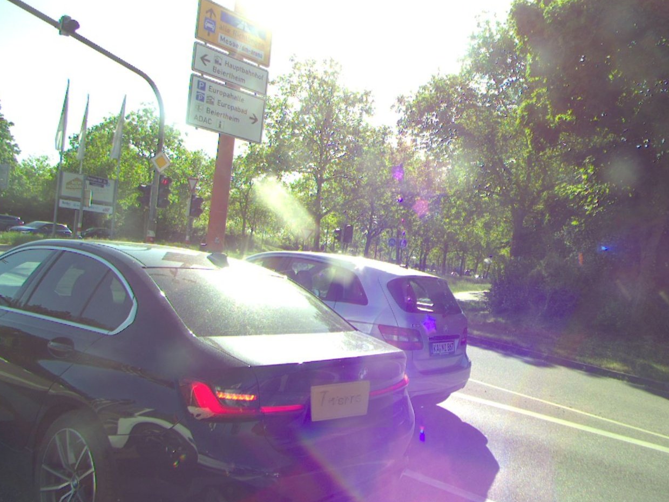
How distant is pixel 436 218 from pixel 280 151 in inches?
415

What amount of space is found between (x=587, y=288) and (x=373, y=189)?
20.4 metres

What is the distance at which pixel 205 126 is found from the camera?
13.3 metres

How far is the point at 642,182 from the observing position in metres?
11.2

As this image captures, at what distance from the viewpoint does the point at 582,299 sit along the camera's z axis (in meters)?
15.3

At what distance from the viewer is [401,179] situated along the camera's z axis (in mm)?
32879

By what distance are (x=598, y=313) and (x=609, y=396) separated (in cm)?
693

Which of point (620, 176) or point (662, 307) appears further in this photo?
point (662, 307)

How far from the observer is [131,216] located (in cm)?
8003

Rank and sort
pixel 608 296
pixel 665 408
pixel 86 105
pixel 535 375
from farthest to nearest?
1. pixel 86 105
2. pixel 608 296
3. pixel 535 375
4. pixel 665 408

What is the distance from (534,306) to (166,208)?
422 inches

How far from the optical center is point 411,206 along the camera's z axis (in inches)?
1219

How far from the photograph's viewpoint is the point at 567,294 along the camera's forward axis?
47.8ft

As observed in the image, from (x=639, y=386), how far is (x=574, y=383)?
1.69 meters

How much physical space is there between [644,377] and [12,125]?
229ft

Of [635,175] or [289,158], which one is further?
[289,158]

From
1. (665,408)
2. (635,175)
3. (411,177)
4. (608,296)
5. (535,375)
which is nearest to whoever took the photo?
(665,408)

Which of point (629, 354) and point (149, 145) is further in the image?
point (149, 145)

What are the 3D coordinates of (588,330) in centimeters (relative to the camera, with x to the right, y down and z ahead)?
(694, 207, 1372)

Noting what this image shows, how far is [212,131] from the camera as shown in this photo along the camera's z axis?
44.3 feet

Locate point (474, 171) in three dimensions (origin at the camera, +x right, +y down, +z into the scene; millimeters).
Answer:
(7806, -4270, 29019)

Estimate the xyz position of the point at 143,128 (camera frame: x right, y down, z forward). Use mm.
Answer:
(-13764, -8567, 41725)

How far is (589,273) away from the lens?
1527cm
